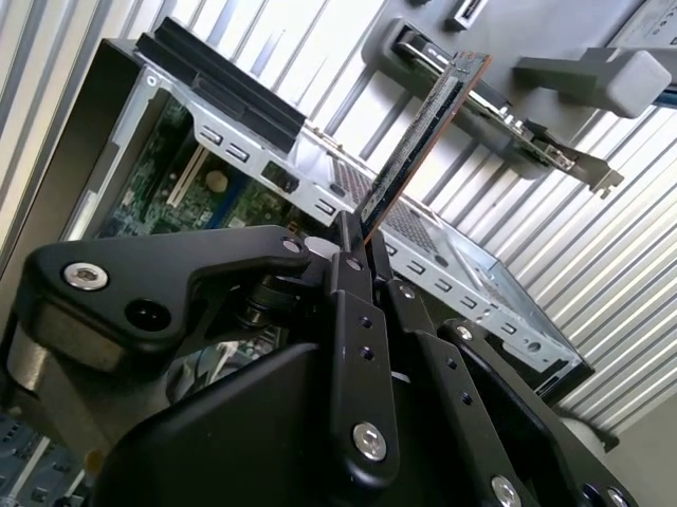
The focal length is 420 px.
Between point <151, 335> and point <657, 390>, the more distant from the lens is point <657, 390>.
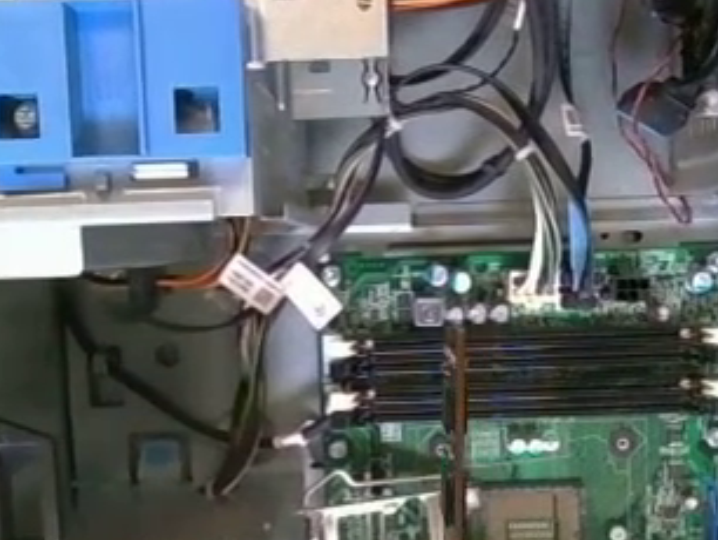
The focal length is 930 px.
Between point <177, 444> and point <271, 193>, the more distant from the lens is point <177, 444>.
